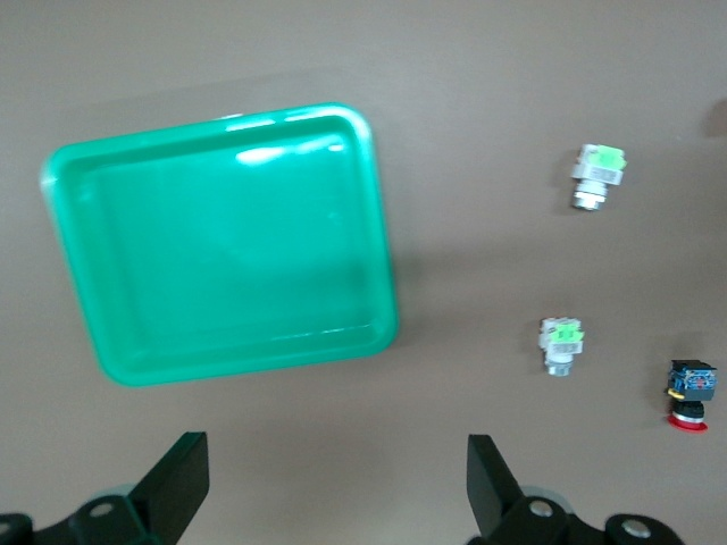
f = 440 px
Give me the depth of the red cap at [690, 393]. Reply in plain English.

Roughly 493 millimetres.

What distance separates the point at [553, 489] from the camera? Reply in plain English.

I'd say 551 millimetres.

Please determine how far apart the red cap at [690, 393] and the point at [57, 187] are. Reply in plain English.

Straight line: 714 millimetres.

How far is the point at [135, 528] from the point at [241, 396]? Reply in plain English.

It comes to 449 millimetres.

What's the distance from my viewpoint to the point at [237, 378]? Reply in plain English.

520 millimetres or so.

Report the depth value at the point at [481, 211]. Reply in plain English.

About 476 millimetres from the camera.

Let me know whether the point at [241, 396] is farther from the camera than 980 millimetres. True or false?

False

